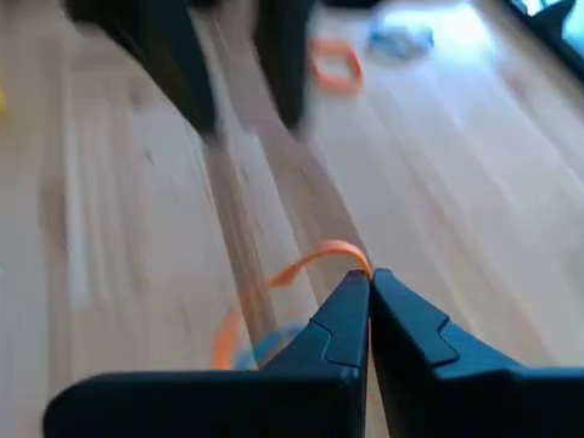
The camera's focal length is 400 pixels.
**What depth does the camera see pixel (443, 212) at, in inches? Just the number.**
11.3

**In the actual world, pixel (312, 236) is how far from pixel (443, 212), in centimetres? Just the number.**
10.4

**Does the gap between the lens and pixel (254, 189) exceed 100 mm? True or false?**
True

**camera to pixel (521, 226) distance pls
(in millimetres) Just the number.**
286

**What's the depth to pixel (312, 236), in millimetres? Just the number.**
266

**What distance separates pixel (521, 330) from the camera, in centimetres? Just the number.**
23.9

